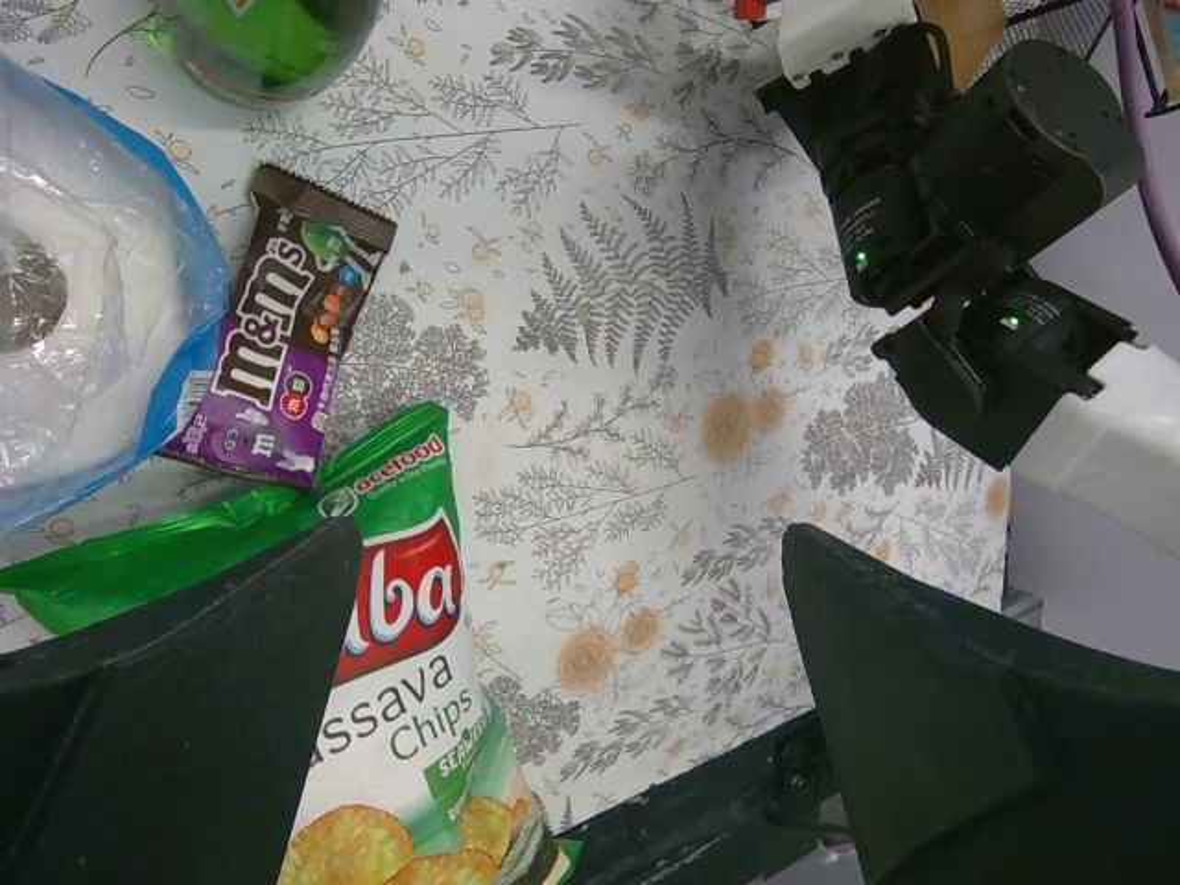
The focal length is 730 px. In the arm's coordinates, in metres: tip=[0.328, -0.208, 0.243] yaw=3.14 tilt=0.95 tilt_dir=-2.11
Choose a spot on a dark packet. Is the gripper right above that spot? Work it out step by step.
Dark packet: at (255, 424)
Spot straight below the gripper: (317, 453)
Offset right in the image ≈ -0.024 m
Offset up in the image ≈ 0.013 m
Image right, in the arm's axes = (cos(yaw), sin(yaw)) = (cos(3.14), sin(3.14)) = (-1.000, 0.002)
Image up, in the arm's axes = (-sin(yaw), cos(yaw)) = (-0.002, -1.000)
Move = offset right × image right + offset up × image up = -0.024 × (-1.000, 0.002) + 0.013 × (-0.002, -1.000) = (0.024, -0.013) m
New position = tip + move = (0.328, -0.208) + (0.024, -0.013) = (0.352, -0.221) m
Distance to move = √(0.024² + (-0.013)²) = 0.027 m
Lined up (within 0.02 m)? 0.027 ≥ 0.02, so no
